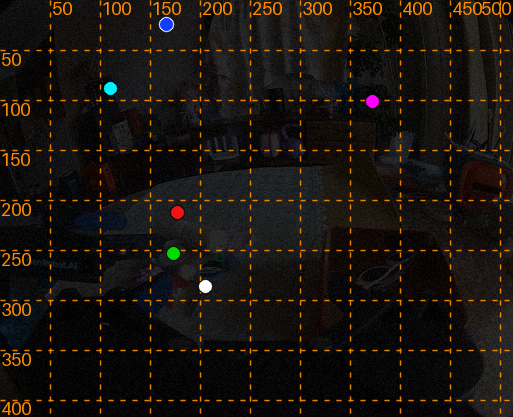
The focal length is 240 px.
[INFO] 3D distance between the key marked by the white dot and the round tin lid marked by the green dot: 9.7 cm
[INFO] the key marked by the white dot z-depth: 35.7 cm
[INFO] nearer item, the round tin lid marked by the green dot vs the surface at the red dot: the round tin lid marked by the green dot
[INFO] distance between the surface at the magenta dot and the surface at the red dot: 165.6 cm
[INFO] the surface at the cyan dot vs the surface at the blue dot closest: the surface at the blue dot
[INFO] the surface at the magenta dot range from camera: 147.6 cm
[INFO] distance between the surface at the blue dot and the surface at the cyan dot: 97.6 cm
